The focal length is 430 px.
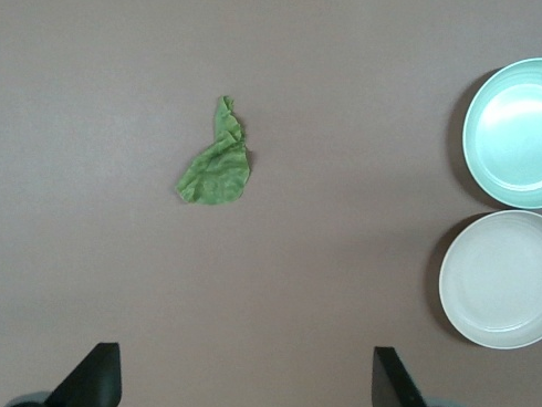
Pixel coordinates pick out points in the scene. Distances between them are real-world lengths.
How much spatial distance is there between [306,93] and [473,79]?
0.229 meters

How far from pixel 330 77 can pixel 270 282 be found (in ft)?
0.961

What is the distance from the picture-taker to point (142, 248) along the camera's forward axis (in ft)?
1.954

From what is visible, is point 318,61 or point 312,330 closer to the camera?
point 318,61

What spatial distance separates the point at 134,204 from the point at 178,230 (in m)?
0.070

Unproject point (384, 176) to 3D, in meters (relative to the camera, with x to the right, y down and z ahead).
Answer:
(0.157, -0.037, 0.592)

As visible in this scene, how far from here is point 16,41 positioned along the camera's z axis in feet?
1.844

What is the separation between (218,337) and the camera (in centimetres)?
61.2

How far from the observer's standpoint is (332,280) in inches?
23.85

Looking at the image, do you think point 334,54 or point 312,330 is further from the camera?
point 312,330

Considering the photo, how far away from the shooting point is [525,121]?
58.2 cm

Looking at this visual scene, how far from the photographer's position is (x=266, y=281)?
0.604 m

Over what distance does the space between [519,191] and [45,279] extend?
2.199 feet

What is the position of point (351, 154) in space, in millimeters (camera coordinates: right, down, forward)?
(110, -67, 587)

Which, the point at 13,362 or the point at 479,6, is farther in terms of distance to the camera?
the point at 13,362

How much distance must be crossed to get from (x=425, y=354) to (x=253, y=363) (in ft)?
0.821

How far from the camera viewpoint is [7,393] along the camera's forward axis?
614mm

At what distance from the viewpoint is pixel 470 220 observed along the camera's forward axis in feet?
1.972

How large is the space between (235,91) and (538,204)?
442mm

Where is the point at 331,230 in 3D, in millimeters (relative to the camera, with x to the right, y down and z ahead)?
(84, 38, 598)

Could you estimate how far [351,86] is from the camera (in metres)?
0.578
